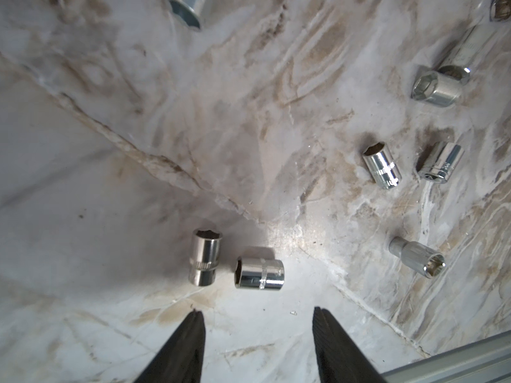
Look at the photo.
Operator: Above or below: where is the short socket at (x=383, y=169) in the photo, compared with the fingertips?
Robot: Above.
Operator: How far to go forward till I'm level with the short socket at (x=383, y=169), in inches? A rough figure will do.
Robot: 2 inches.
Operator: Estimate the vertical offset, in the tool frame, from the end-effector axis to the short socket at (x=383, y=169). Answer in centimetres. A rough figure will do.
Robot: Up 5 centimetres.
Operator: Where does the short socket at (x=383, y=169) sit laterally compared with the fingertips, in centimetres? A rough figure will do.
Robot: Right 7 centimetres.
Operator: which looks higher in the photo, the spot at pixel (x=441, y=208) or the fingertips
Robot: The spot at pixel (x=441, y=208).
